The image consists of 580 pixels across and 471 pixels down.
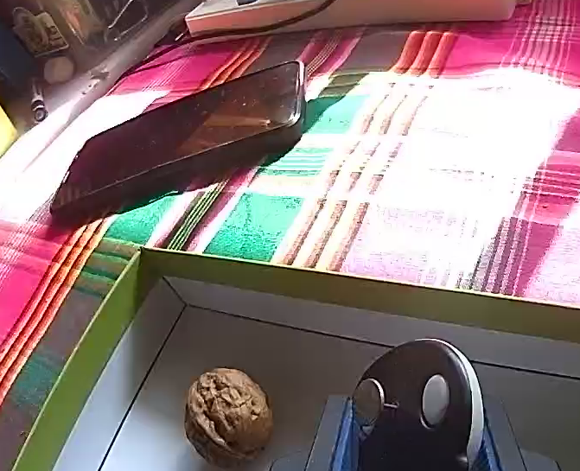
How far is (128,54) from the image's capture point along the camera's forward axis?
0.482 metres

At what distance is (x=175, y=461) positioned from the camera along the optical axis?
0.162 m

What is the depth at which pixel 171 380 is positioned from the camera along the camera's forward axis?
185 mm

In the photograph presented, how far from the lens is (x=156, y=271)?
19.1 centimetres

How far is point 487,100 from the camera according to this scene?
231mm

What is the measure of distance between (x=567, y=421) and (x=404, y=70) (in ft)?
0.681

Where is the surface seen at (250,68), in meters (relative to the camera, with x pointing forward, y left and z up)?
(0.346, 0.030, 0.111)

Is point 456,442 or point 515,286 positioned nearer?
point 456,442

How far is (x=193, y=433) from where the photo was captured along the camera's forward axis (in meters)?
0.144

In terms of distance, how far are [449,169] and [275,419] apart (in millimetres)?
119

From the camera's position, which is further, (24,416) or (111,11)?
(111,11)

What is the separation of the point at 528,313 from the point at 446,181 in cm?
9.4

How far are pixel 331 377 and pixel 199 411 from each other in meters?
0.043

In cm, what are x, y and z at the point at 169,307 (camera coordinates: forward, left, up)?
(19.8, 4.6, -2.6)

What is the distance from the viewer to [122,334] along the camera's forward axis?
18.0 centimetres

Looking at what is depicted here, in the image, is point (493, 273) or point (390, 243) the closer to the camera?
point (493, 273)

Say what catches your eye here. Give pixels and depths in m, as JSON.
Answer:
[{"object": "black disc", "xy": [417, 433], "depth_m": 0.100}, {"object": "phone", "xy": [188, 135], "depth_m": 0.283}, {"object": "box", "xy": [66, 390], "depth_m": 0.161}]

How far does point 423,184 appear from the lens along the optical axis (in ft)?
0.676
